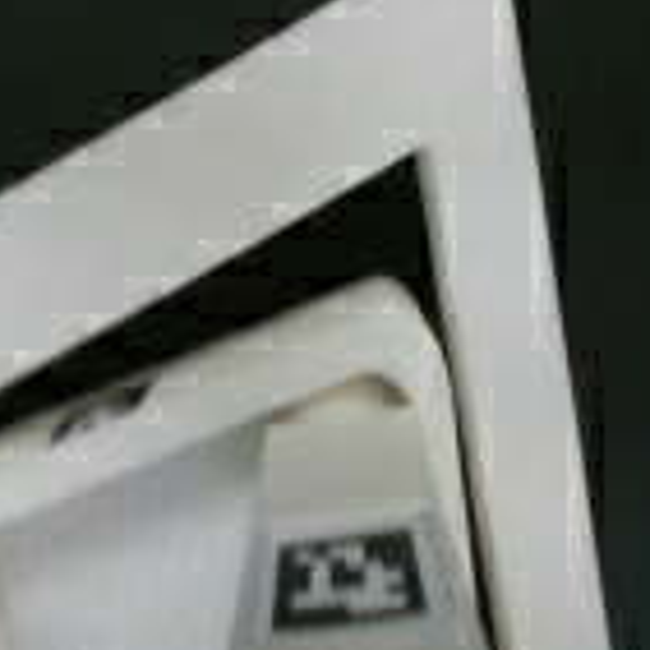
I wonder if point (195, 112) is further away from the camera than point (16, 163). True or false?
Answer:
False.
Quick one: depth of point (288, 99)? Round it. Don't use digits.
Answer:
Fifteen centimetres.
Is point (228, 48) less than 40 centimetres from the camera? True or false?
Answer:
True.
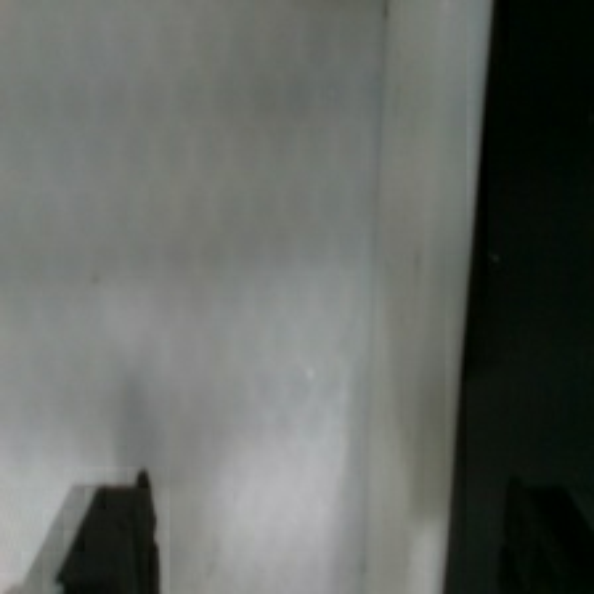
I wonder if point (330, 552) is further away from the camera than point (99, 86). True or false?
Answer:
True.
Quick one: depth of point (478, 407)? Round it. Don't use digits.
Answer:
Ten centimetres.
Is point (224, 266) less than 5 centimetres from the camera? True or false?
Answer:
False.
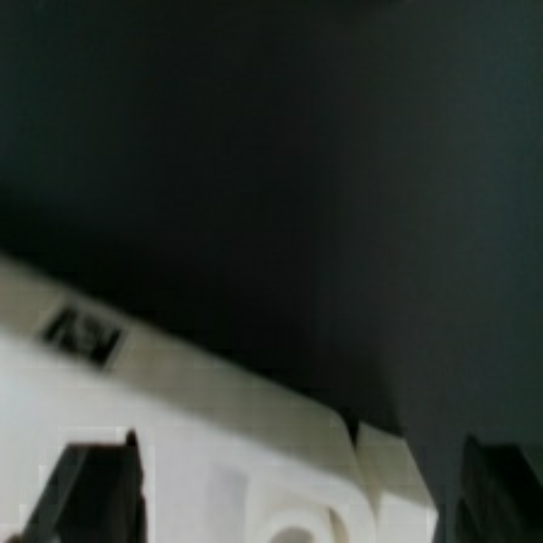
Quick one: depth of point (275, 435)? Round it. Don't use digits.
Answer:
Thirteen centimetres.
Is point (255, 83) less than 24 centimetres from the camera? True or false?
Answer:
True.
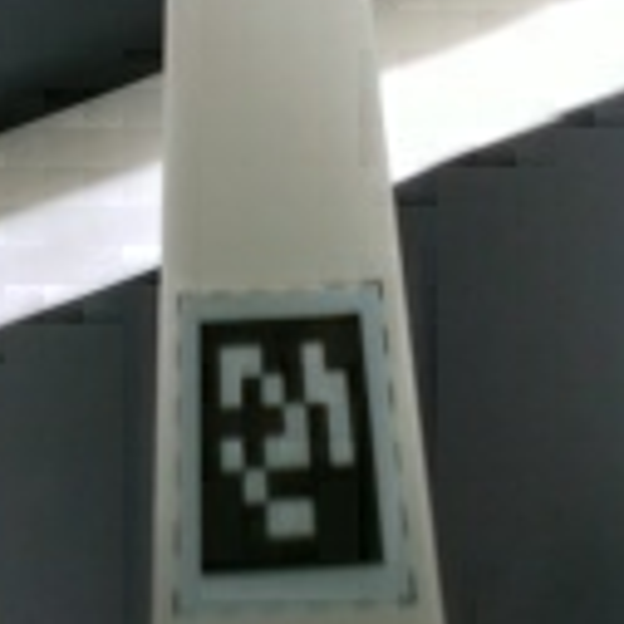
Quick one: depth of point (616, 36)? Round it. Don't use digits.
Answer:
Twenty-three centimetres.
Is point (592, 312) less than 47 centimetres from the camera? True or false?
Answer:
True.
